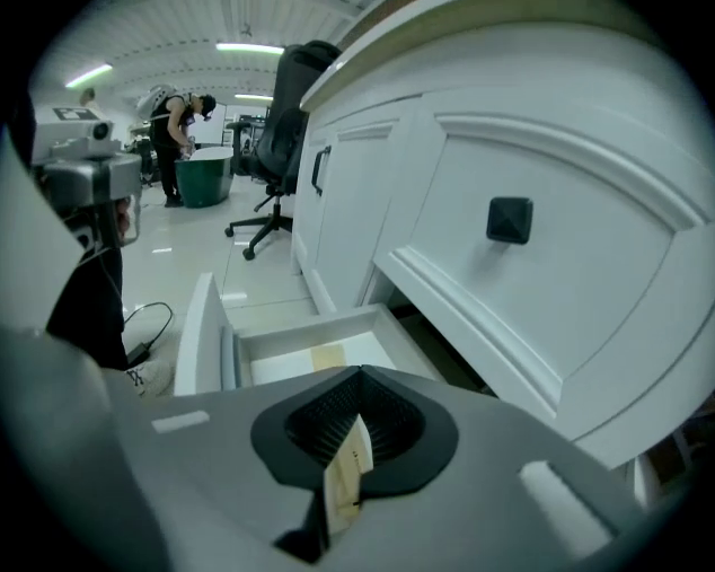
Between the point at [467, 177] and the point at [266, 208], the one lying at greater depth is the point at [266, 208].
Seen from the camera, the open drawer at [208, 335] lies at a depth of five inches.
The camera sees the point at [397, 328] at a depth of ten inches.
